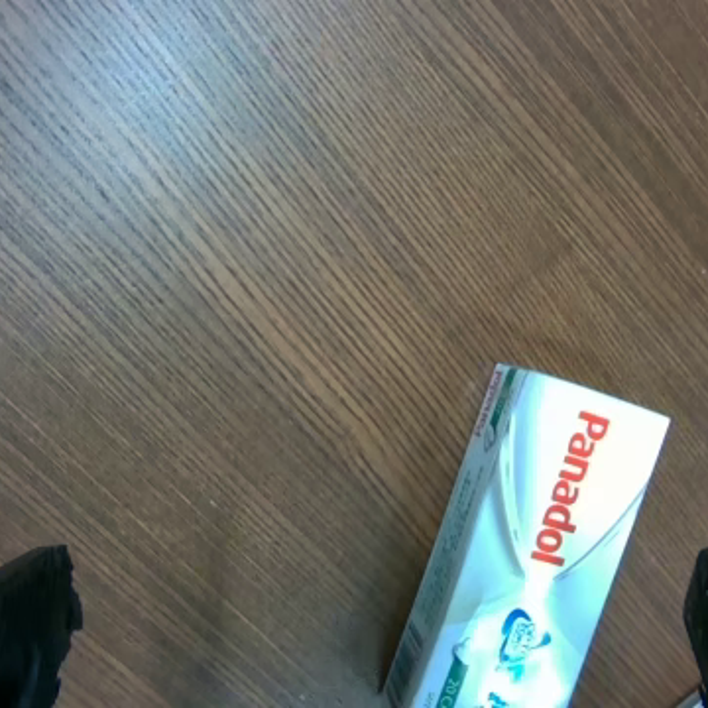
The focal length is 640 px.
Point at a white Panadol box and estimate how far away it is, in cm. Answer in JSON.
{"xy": [565, 441], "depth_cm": 19.0}
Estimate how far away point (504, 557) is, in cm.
18.9
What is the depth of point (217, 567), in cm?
19.8
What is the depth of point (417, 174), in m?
0.200
